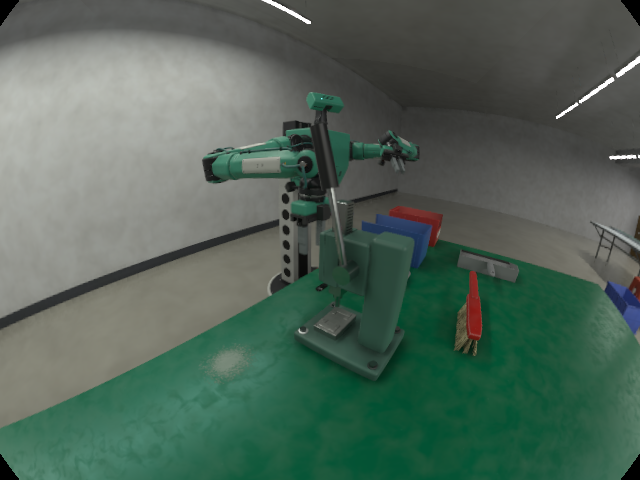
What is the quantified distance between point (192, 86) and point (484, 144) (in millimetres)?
7869

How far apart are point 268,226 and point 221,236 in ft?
2.738

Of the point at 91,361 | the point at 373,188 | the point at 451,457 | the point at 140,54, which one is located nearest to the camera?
the point at 451,457

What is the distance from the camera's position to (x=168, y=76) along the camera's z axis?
1669 mm

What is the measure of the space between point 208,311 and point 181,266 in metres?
0.960

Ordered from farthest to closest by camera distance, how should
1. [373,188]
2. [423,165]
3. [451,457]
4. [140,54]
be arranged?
[423,165], [373,188], [140,54], [451,457]

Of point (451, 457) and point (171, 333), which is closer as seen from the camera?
point (451, 457)

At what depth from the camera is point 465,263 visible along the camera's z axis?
73.2cm

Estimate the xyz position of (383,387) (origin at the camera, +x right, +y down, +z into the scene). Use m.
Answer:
(0.107, 0.248, 0.326)

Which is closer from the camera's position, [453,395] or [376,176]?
[453,395]

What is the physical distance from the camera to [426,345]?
0.412 meters

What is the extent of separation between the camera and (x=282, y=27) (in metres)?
2.390

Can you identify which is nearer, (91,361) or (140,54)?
(91,361)

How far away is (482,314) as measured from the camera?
19.16 inches

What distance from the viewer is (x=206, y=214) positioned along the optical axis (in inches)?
102.35

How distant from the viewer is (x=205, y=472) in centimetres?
16.4

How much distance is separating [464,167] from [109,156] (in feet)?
28.072

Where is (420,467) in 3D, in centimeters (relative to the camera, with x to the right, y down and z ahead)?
(13.4, 30.3, 18.0)

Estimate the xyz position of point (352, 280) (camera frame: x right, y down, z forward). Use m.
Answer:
(0.051, 0.064, 0.359)

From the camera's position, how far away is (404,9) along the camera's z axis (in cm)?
171.6

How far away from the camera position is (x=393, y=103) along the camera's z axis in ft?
20.940

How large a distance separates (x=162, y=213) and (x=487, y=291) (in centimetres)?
276.7

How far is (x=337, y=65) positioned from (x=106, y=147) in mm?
4314
